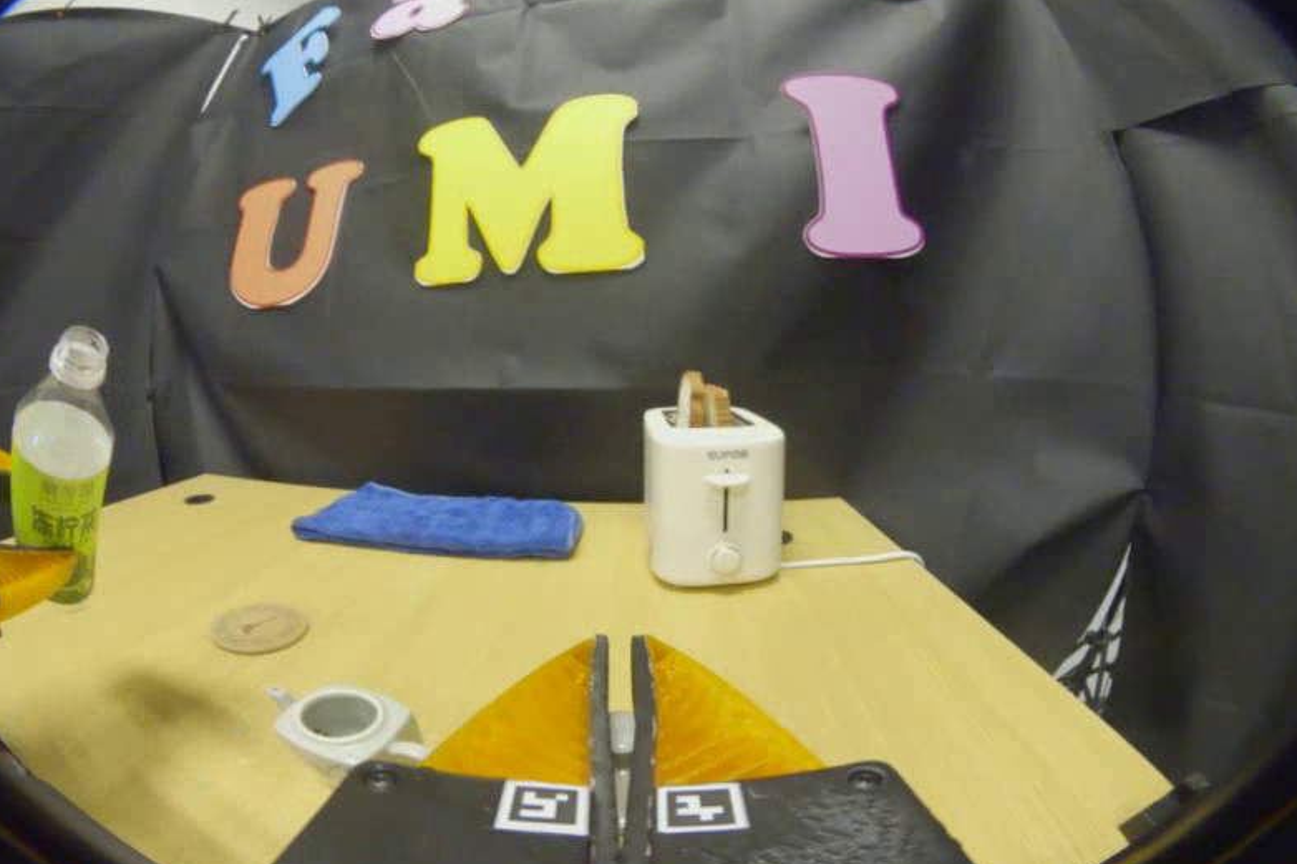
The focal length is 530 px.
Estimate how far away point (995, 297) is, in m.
0.543
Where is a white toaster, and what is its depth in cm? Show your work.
Position in the image: (714, 465)
Opposite edges: (646, 496), (782, 496)
Size in the image = 782 - 646 = 136 px
Real size ≈ 12.5 cm
Distance from the camera = focal length * real size / size in the image = 530 * 12.5 / 136 = 48.7 cm
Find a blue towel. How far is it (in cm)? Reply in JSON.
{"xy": [485, 526], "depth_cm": 59.3}
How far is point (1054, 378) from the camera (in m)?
0.517
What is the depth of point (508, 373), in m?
0.719
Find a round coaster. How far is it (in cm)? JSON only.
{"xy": [264, 626], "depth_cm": 34.2}
